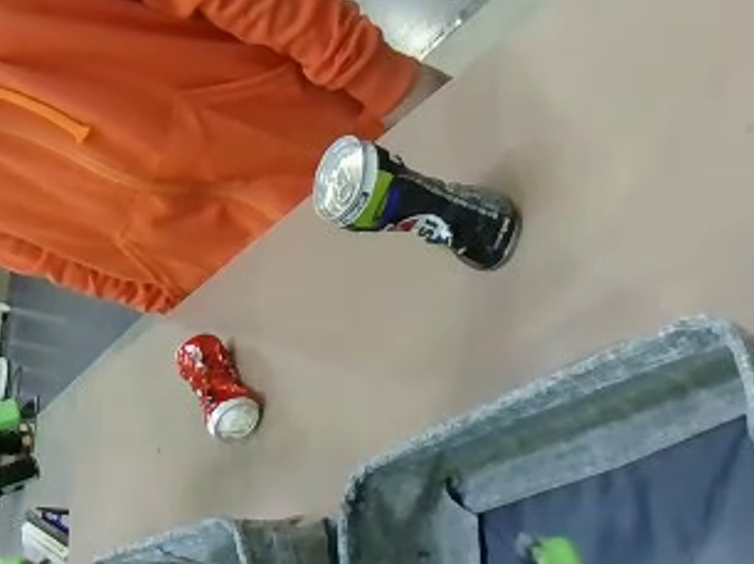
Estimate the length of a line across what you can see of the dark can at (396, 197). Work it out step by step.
Actual size ≈ 14.1 cm
Edges: (316, 173), (519, 234)
Size in the image = √((519 - 316)² + (234 - 173)²) = 212 px
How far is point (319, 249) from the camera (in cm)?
79.2
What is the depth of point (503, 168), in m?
0.596
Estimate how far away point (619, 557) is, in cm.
43.8
